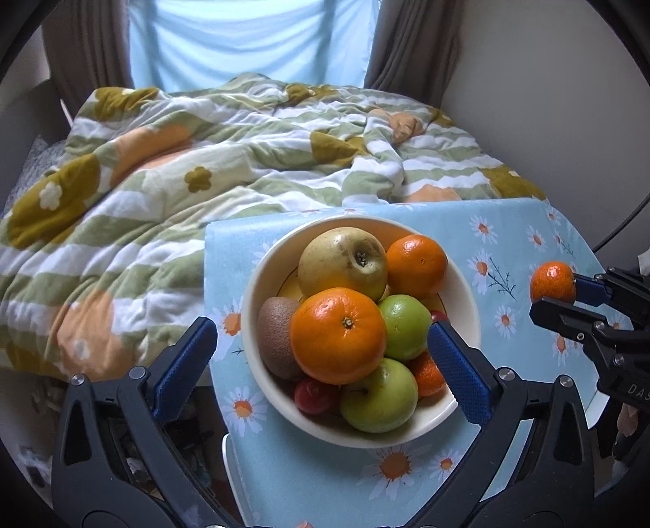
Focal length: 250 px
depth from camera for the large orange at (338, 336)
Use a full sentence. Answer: The camera is separated from the large orange at (338, 336) by 4.8 inches.
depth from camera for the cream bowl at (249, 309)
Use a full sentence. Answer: The camera is separated from the cream bowl at (249, 309) by 6.7 inches.
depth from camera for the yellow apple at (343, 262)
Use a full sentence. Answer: The camera is separated from the yellow apple at (343, 262) by 6.5 inches.
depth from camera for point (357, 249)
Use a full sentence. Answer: The camera is separated from point (357, 249) by 6.9 inches.
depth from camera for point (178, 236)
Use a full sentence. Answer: The camera is separated from point (178, 236) by 17.9 inches.
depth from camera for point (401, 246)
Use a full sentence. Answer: The camera is separated from point (401, 246) by 7.9 inches.
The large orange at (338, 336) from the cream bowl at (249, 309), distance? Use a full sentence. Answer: The cream bowl at (249, 309) lies at a distance from the large orange at (338, 336) of about 3.0 inches.
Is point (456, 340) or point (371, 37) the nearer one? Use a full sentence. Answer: Between point (371, 37) and point (456, 340), the nearer to the camera turns out to be point (456, 340).
